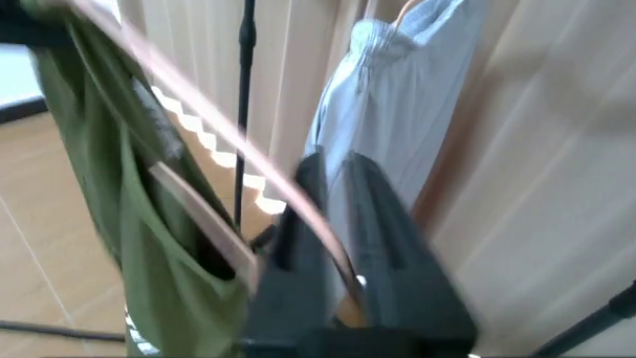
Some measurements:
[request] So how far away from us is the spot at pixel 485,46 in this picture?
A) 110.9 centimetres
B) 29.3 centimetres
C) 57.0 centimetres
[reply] C
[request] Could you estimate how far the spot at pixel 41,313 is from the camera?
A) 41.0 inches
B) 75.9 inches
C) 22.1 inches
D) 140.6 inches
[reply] A
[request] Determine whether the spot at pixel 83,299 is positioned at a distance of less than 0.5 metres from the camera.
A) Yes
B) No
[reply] B
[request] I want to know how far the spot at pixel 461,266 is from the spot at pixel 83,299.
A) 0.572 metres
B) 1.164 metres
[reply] B
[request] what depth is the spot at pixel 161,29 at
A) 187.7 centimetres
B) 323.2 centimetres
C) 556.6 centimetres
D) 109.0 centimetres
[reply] D
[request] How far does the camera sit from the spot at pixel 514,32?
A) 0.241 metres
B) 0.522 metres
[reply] B
